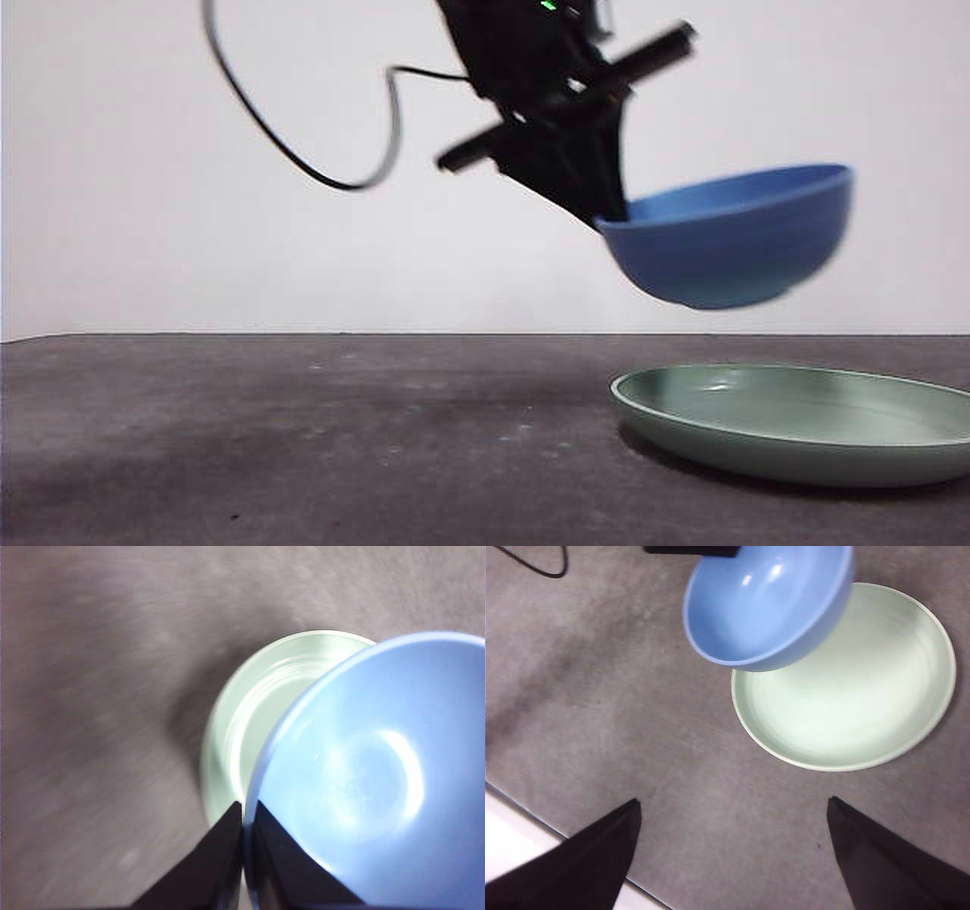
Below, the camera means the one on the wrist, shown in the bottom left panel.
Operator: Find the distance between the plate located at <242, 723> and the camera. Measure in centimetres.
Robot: About 24.6 centimetres from the camera.
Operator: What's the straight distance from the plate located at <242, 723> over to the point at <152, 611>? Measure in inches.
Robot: approx 4.1 inches
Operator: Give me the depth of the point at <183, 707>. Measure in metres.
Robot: Roughly 0.244 metres.
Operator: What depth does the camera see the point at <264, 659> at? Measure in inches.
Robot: Roughly 9.6 inches from the viewpoint.
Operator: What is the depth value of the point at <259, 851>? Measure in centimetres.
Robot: Maybe 9.6 centimetres.
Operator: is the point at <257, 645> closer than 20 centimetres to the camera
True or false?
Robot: False
